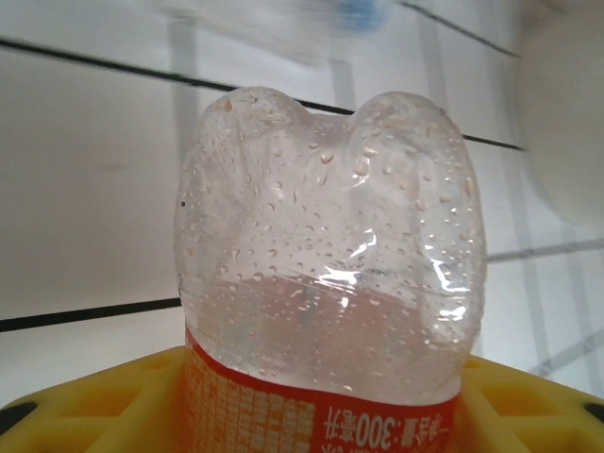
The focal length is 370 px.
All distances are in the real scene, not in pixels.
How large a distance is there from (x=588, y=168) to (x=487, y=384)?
340 millimetres

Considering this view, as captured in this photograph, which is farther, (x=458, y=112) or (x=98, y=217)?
(x=458, y=112)

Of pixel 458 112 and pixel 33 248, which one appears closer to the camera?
pixel 33 248

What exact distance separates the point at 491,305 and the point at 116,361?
0.858 feet

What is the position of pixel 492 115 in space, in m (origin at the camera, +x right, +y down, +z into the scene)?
(0.171, -0.101, 0.330)

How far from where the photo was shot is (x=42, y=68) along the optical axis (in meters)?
0.14

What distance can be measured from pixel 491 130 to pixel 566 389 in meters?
0.30

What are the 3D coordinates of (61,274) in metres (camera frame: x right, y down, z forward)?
(-0.086, 0.016, 0.133)

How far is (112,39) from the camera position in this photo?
15.5cm

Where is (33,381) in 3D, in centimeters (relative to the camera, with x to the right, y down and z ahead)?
(-9.0, 5.1, 12.4)

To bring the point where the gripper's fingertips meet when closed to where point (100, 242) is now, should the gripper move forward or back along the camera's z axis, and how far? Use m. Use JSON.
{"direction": "forward", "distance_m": 0.048}

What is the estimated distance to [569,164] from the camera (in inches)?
13.01

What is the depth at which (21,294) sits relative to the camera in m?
0.13

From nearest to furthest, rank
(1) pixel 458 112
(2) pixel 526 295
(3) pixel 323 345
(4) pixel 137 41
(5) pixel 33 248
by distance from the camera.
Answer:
(3) pixel 323 345, (5) pixel 33 248, (4) pixel 137 41, (1) pixel 458 112, (2) pixel 526 295

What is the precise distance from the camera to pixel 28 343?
0.410 ft

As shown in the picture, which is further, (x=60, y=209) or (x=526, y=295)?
(x=526, y=295)

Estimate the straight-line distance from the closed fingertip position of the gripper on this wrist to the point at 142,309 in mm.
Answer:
83

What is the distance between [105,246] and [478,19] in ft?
1.22

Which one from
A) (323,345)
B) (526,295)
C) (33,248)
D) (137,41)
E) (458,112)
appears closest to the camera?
(323,345)

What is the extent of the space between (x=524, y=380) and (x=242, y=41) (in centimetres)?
18.8

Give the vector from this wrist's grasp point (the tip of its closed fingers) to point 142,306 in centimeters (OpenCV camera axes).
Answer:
(-6.4, -0.4, 5.3)

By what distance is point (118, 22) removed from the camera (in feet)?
0.52

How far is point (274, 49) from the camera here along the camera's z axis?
0.20 metres

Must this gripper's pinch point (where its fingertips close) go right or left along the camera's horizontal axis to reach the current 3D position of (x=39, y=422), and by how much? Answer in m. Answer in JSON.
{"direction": "left", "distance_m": 0.043}

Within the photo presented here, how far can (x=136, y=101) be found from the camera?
0.514 ft

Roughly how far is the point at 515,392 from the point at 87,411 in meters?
0.08

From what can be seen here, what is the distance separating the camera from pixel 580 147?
318 mm
